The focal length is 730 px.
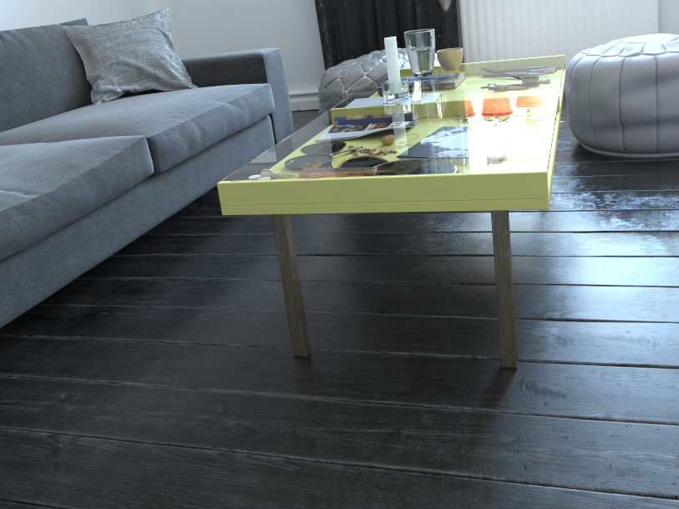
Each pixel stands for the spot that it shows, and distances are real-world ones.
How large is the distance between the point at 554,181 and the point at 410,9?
5.75 ft

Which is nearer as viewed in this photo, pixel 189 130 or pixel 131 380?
pixel 131 380

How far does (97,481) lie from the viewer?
1241 mm

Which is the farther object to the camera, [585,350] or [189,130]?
[189,130]

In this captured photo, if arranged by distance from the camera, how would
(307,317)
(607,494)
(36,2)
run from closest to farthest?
(607,494), (307,317), (36,2)

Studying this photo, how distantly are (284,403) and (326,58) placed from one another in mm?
3017

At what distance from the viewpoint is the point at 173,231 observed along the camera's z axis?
2450mm

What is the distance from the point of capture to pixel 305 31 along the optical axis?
418cm

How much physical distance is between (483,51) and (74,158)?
8.69ft

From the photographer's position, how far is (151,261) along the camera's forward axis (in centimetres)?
220

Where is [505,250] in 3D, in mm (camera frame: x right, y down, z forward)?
(297, -8, 1318)

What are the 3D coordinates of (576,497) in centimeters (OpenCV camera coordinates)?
(33, 34, 108)

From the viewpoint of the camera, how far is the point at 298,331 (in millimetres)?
1520

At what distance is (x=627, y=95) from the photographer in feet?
8.18

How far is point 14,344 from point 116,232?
16.7 inches

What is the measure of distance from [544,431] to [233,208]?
667 mm

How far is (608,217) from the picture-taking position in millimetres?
2082

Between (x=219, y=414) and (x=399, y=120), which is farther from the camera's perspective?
(x=399, y=120)

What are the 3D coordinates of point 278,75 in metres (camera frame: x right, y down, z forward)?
(-0.26, -0.78, 3.11)

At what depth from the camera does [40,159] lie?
1927 millimetres

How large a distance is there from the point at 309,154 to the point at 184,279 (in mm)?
7136

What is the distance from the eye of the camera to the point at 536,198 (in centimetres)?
120

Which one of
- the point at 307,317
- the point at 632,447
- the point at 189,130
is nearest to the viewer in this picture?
the point at 632,447
